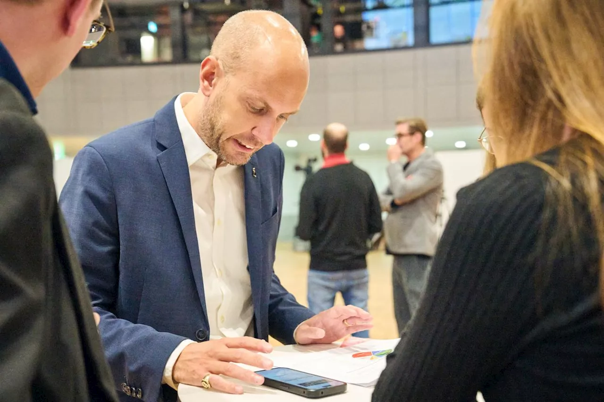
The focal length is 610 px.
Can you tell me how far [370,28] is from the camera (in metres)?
12.0

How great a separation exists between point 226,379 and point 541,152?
3.13 feet

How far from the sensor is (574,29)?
2.91ft

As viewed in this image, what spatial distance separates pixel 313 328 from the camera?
1.86 m

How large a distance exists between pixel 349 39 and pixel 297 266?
183 inches

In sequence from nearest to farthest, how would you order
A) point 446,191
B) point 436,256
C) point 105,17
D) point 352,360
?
point 436,256 → point 105,17 → point 352,360 → point 446,191

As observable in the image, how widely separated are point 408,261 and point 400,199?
0.49m

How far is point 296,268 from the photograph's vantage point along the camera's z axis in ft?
35.9

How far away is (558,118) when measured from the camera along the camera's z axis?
917 mm

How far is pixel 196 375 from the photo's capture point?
147 cm

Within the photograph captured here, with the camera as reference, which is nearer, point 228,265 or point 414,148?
point 228,265

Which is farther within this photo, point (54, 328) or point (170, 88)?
point (170, 88)

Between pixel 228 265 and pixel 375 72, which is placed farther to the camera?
pixel 375 72

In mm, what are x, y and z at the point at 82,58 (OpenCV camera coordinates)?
(-4613, -3004, 12781)

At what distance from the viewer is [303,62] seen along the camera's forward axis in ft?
6.24

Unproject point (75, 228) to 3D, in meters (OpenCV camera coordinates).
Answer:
(-0.61, 0.07, 1.63)

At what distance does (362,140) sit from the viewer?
14180 mm

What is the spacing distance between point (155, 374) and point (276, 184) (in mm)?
817

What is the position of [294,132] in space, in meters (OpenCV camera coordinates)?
(-0.16, -1.42, 12.64)

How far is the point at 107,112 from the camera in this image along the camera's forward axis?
12.8 metres

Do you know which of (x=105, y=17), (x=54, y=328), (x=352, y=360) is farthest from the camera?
(x=352, y=360)

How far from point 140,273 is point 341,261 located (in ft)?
10.3

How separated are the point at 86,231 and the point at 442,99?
1082cm
